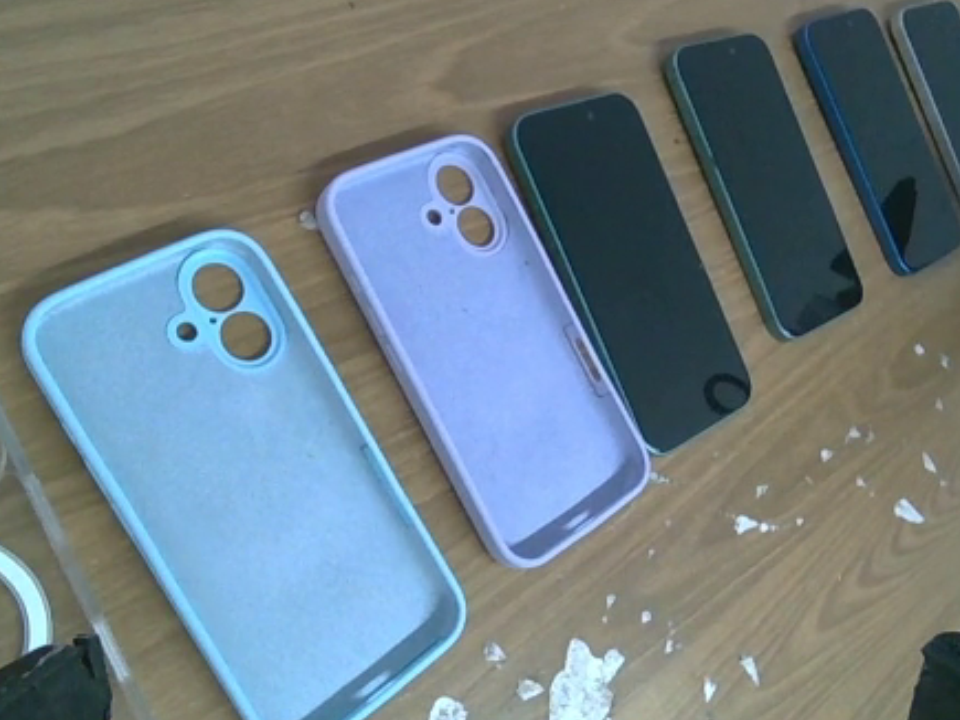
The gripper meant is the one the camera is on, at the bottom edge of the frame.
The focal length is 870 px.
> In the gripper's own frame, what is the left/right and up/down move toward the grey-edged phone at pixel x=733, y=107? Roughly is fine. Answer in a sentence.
The alignment correction needed for the grey-edged phone at pixel x=733, y=107 in the end effector's frame is 11 cm right and 1 cm up.
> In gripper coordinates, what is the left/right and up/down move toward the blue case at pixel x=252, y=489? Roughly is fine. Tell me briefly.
You'd move 8 cm left and 7 cm down.
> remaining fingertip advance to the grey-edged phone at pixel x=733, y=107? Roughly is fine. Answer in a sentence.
The gripper's remaining advance to be level with the grey-edged phone at pixel x=733, y=107 is 35 cm.
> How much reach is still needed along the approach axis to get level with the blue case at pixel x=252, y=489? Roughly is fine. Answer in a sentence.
Depth-wise, along the approach, the blue case at pixel x=252, y=489 lies in front of the fingers by 15 cm.
